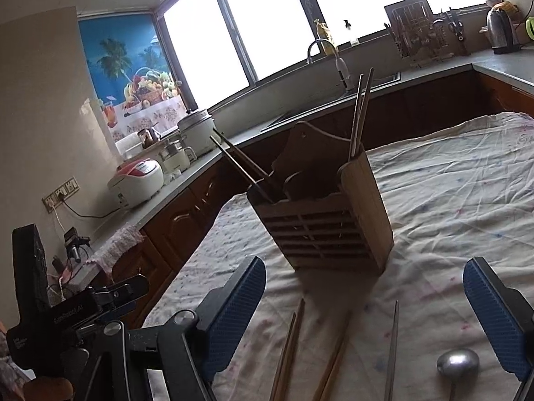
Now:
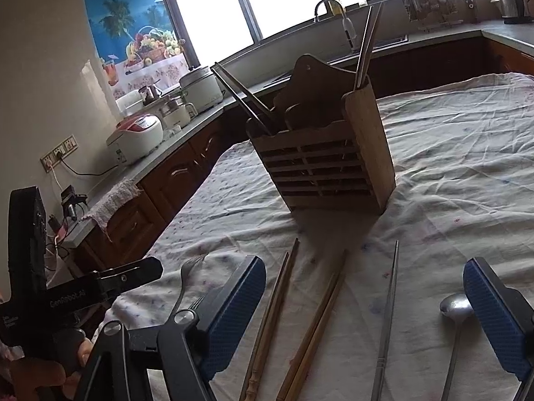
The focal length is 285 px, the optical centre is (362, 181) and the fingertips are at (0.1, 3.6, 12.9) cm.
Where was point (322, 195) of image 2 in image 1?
[324, 257]
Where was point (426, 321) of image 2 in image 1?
[425, 376]
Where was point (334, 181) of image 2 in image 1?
[335, 246]
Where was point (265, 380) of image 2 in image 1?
out of view
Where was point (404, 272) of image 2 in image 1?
[404, 331]
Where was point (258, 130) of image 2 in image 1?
[260, 197]
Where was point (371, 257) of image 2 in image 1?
[373, 317]
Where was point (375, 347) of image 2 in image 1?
[380, 400]
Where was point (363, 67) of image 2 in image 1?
[357, 137]
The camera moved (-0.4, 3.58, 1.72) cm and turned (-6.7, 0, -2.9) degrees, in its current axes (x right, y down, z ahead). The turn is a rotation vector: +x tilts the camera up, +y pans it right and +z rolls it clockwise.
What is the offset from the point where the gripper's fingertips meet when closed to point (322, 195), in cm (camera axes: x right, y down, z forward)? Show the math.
Match in image 1: (324, 257)
Lens distortion: too large to triangulate
Depth by eye: about 34.4 cm
Right of the camera = (x - centre x) * depth / focal length = (322 - 362) * 34.4 / 285 = -4.8 cm
Down from the camera = (y - centre y) * depth / focal length = (195 - 181) * 34.4 / 285 = 1.7 cm
Offset = (right, down, depth) - fingertips = (-4.8, 1.7, 34.4) - (0.1, 3.6, 12.9) = (-4.9, -1.9, 21.5) cm
If I closed now, would that point be between the fingertips? no
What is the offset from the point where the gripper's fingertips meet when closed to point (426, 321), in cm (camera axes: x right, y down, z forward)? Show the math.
Match in image 1: (425, 376)
Lens distortion: too large to triangulate
Depth by eye: about 19.3 cm
Right of the camera: about 4.9 cm
Down from the camera: about 10.6 cm
Offset = (right, down, depth) - fingertips = (4.9, 10.6, 19.3) - (0.1, 3.6, 12.9) = (4.8, 7.0, 6.4) cm
If I closed now, would that point be between the fingertips? no
